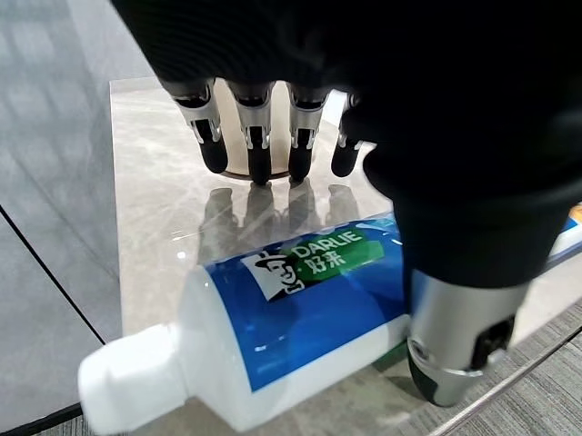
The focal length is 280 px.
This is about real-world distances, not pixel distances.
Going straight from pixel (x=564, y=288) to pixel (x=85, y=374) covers 19 cm.
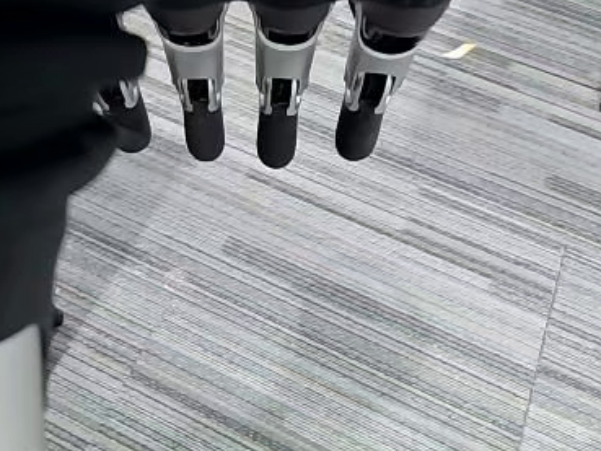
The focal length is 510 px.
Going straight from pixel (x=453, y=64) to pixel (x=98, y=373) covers 73 cm.
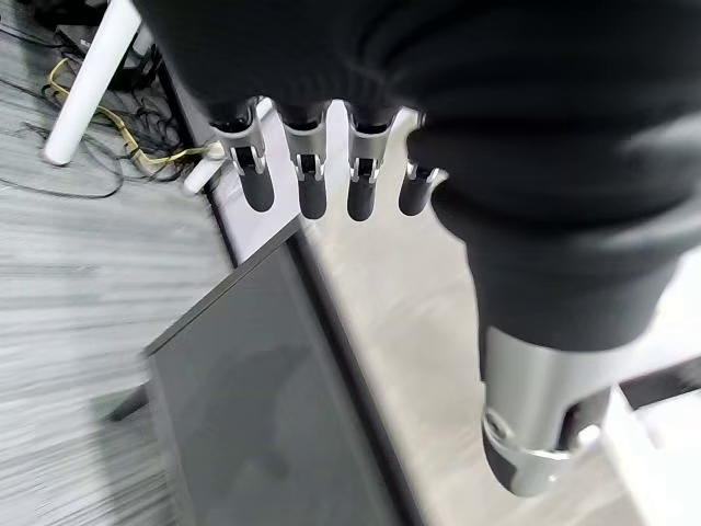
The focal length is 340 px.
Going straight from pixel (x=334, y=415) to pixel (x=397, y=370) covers 9 cm.
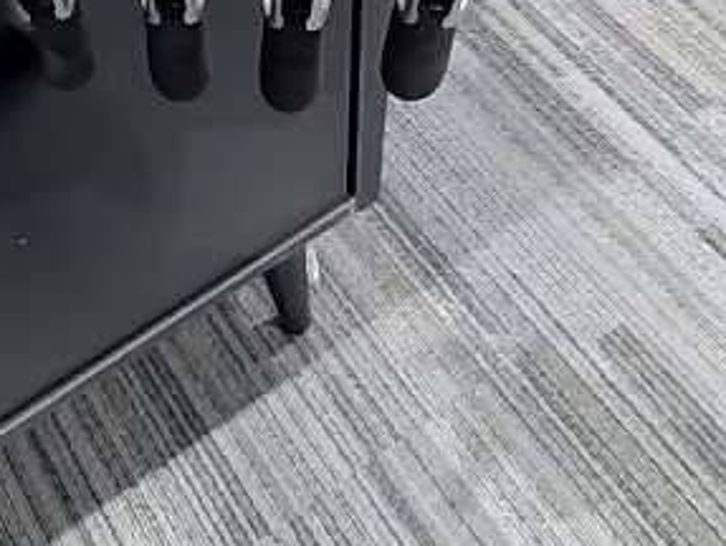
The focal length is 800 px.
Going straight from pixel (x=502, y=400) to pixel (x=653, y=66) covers 36 cm.
